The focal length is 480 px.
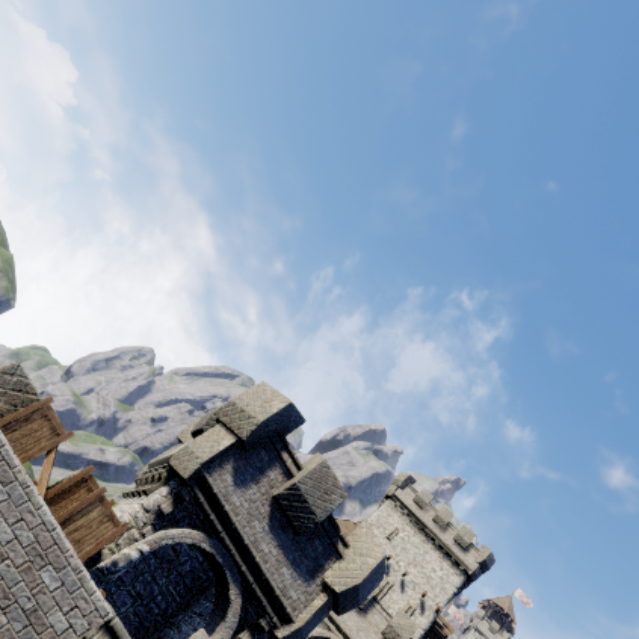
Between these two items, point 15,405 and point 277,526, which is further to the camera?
point 277,526

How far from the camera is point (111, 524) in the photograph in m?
11.2

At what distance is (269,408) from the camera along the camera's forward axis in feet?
45.2

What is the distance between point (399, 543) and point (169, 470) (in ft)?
123

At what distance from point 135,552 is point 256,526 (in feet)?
10.0

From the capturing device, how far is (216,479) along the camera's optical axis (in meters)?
12.8

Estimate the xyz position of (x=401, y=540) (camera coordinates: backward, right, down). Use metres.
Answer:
(-44.61, 7.75, 21.06)

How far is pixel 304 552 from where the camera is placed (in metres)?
13.3

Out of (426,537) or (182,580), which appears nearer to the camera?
(182,580)

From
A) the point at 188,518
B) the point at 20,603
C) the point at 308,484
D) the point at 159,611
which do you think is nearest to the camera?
the point at 20,603

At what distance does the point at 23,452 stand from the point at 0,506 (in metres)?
4.02

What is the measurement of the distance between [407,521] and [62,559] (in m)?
43.8

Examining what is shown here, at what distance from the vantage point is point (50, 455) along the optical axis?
11.0m

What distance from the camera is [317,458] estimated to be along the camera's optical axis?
47.1 feet

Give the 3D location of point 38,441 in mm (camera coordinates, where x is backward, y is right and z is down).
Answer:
(-10982, -6349, 2813)

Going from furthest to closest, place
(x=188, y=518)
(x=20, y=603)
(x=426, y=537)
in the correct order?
(x=426, y=537) > (x=188, y=518) > (x=20, y=603)

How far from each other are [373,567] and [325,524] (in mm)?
1800

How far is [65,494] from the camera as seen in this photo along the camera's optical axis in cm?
1097

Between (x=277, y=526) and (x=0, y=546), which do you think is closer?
(x=0, y=546)

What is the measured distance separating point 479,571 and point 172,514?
40.5m

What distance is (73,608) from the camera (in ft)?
23.4

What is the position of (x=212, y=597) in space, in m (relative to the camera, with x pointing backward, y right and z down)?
(-14.81, -3.36, 8.76)

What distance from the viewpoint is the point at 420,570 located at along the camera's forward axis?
42864 mm
